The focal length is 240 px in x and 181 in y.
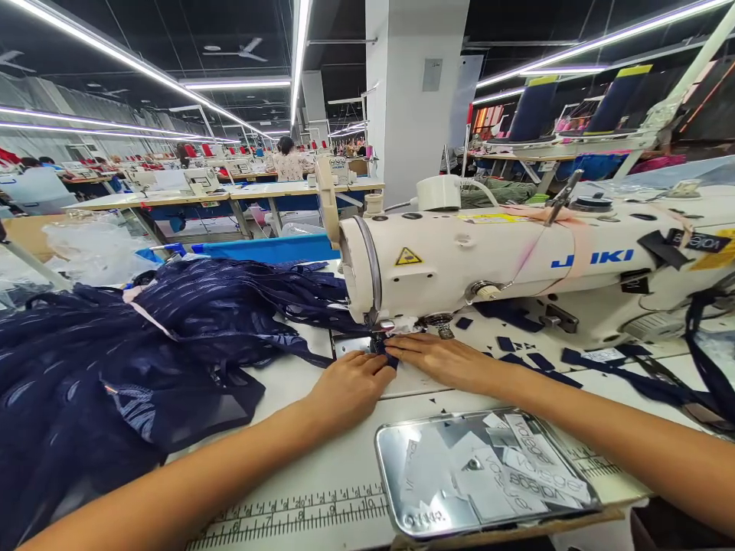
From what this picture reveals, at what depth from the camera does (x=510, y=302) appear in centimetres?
44.0

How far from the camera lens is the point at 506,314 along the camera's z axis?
16.55 inches

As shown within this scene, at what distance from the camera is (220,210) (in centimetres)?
184.8

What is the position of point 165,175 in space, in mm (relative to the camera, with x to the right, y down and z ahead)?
(-1443, -948, 1590)

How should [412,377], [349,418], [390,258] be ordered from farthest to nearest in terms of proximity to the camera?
[412,377], [349,418], [390,258]

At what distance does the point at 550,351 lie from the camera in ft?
1.176

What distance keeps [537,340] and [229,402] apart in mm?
427

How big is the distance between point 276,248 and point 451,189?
0.696 m

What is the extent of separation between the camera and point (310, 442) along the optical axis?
0.713 ft

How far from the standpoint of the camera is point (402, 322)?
241 millimetres

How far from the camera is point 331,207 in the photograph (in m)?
0.219

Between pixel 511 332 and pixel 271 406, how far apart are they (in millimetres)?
354

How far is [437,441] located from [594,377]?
0.223 metres

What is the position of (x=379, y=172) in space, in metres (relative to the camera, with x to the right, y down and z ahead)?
(0.093, -1.196, 2.146)

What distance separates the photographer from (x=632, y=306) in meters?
0.285

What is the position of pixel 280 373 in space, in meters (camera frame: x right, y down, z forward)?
(-0.117, 0.172, 0.311)

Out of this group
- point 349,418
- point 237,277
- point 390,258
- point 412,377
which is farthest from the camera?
point 237,277

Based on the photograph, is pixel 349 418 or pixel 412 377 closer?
pixel 349 418

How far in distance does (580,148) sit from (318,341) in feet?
2.189

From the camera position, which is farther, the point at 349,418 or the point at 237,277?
the point at 237,277

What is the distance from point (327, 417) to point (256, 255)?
67.6 centimetres

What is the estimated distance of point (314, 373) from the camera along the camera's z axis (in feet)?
1.022
